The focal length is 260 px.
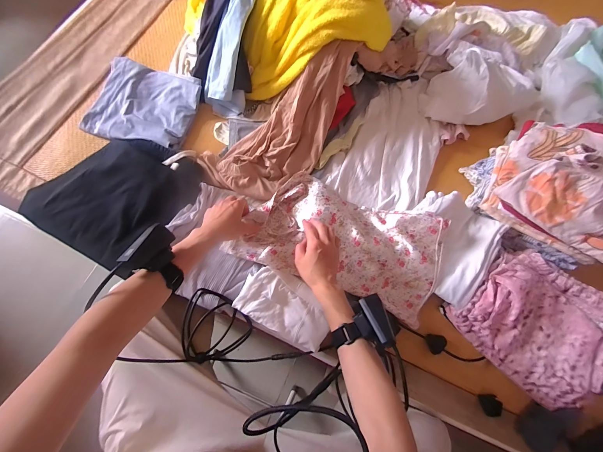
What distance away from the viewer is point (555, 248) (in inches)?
21.53

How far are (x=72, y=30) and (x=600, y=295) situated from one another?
52.55 inches

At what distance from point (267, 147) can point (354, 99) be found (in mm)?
245

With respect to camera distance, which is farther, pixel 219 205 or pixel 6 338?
pixel 6 338

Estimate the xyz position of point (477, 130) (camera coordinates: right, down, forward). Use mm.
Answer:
(480, -260, 720)

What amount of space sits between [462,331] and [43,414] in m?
0.618

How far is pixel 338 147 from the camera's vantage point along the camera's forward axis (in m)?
0.626

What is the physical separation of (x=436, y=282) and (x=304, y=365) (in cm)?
61.7

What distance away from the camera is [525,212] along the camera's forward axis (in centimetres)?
50.9

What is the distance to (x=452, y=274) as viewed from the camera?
0.547 m

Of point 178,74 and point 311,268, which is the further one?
point 178,74

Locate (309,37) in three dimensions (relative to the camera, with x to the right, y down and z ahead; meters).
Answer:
(0.016, -0.375, 0.526)

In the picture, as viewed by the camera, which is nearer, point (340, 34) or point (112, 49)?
point (340, 34)

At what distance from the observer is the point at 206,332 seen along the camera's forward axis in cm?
63.9

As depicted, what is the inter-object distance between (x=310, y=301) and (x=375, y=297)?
0.499 ft

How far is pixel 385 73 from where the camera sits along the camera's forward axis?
2.165ft

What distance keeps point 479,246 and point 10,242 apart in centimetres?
159.1

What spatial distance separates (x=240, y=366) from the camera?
919mm

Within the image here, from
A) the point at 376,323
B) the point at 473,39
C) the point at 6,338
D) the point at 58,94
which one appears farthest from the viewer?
the point at 6,338

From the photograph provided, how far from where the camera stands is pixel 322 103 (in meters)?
0.584

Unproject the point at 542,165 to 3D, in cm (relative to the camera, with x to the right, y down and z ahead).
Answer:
(45.3, -11.3, 49.8)

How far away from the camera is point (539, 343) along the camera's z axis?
0.498 meters

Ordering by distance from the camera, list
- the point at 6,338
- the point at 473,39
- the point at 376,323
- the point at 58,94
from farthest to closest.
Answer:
the point at 6,338 > the point at 473,39 > the point at 58,94 > the point at 376,323
